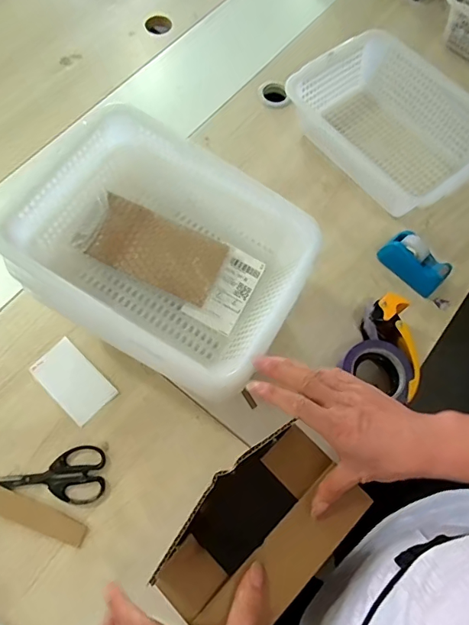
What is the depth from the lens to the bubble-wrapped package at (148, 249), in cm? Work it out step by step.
Opposite edges: (99, 223), (217, 278)
Physical size across the line of sight: about 18.4 cm
Size in pixels = sqrt((217 - 99)^2 + (278 - 223)^2) = 130 px
Focal length: about 430 px
Distance = focal length * physical size / size in pixels = 430 * 18.4 / 130 = 60.9 cm
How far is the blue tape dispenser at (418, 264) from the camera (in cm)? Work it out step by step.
Opposite edges: (388, 241), (439, 286)
Physical size across the line of sight: about 11.9 cm
Size in pixels = sqrt((439 - 388)^2 + (286 - 241)^2) = 68 px
Distance = focal length * physical size / size in pixels = 430 * 11.9 / 68 = 75.2 cm
